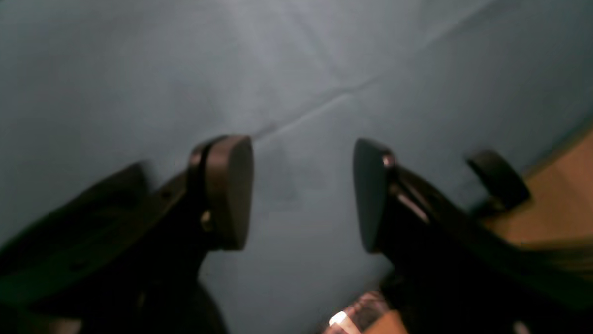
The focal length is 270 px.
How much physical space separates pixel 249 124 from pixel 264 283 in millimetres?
149

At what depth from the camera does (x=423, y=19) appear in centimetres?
32.1

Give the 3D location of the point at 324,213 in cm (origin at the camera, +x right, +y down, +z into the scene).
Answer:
(2.5, 4.3, 24.6)

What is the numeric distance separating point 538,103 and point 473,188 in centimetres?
13.7

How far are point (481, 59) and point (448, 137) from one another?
114 mm

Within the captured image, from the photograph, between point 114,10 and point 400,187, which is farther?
point 114,10

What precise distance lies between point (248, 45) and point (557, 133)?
35.2cm

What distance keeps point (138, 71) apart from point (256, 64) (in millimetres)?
125

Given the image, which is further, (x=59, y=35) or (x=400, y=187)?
(x=59, y=35)

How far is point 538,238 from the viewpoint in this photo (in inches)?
9.67

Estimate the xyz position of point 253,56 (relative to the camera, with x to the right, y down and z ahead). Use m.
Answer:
(-0.047, -0.122, 0.300)

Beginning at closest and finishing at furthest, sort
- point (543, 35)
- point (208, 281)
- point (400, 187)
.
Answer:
point (400, 187), point (208, 281), point (543, 35)

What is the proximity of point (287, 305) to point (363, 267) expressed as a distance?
0.234 feet

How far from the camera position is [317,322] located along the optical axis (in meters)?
0.216

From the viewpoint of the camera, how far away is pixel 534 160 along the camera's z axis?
10.72 inches

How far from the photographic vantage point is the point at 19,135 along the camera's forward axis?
26.5cm

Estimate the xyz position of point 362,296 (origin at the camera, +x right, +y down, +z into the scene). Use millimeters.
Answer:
(56, 108, 223)

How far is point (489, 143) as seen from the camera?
27.6 cm

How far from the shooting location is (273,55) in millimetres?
302

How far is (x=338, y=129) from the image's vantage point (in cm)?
27.6

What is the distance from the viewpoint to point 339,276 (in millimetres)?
228

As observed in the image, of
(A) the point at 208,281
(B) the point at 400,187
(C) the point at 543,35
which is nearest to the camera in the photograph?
(B) the point at 400,187

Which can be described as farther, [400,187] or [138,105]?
[138,105]
